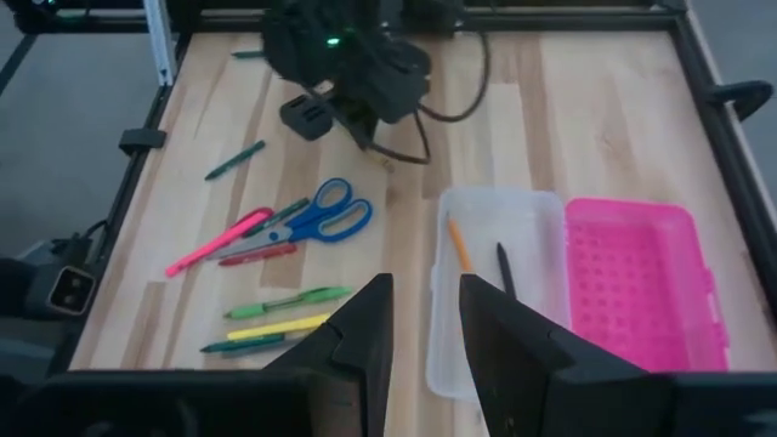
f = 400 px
fingertip-to-orange pencil lateral offset ... right 62 mm
the pink pen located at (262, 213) left or right of hand ... left
the orange pencil observed depth ... 446 mm
TCP to the pink pen along tool axis ... 341 mm
